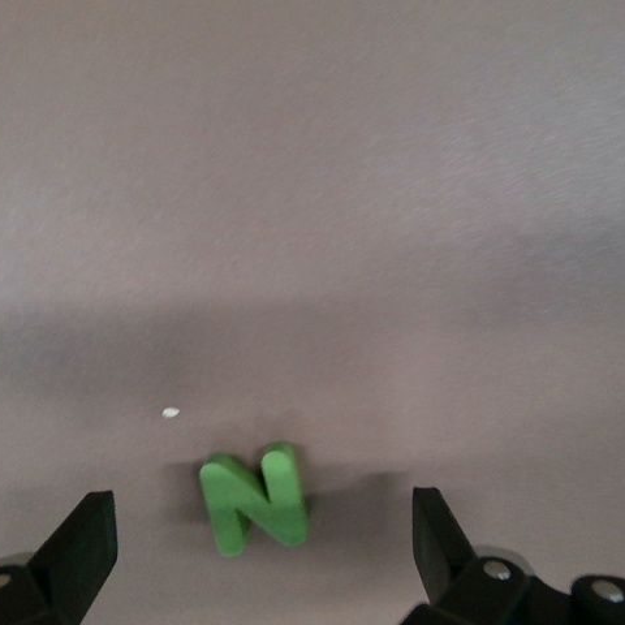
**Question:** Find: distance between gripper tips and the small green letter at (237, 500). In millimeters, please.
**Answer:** 9 mm

